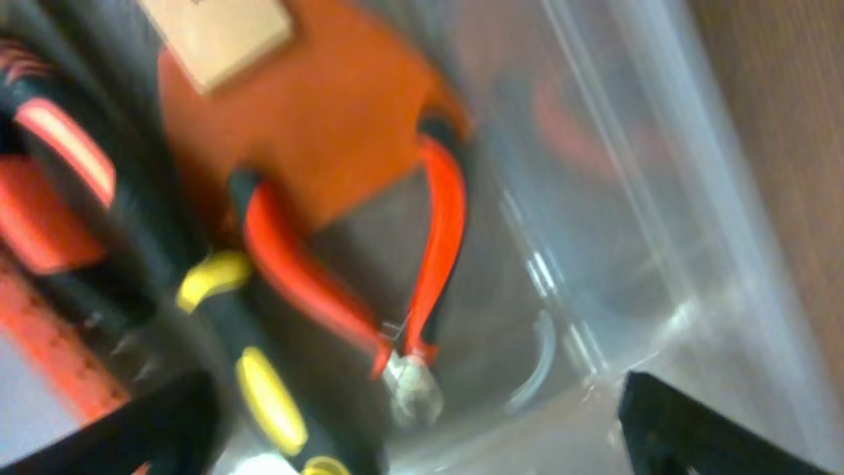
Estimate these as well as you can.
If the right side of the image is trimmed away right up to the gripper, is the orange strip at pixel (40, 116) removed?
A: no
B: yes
A
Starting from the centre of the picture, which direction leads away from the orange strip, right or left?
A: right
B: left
A
